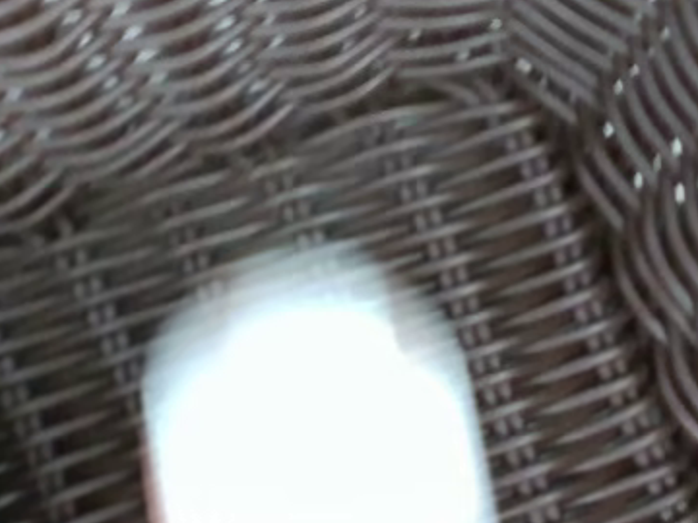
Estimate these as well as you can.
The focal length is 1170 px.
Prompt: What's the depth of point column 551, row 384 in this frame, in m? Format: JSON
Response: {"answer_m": 0.213}

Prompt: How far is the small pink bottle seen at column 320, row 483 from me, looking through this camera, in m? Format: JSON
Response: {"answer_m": 0.213}

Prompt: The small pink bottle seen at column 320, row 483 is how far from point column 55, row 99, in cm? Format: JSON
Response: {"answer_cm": 8.2}

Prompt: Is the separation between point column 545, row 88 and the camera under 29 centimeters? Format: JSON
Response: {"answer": true}

